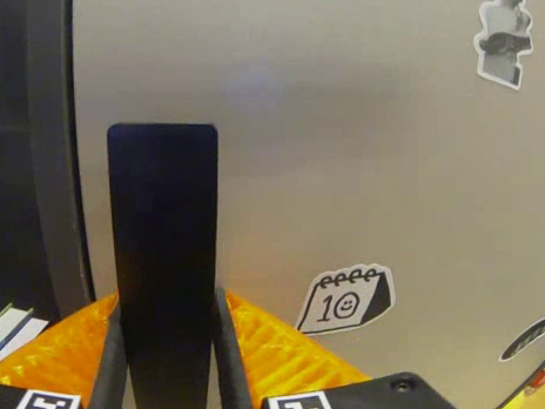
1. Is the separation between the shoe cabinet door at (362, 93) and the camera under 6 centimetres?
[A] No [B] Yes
A
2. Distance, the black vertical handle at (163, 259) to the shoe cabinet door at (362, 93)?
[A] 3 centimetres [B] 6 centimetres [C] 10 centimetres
C
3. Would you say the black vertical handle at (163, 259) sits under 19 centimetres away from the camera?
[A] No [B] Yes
B
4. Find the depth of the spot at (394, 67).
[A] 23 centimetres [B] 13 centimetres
B
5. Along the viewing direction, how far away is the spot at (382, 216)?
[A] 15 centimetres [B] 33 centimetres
A
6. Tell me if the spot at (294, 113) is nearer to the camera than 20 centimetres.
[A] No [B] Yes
B
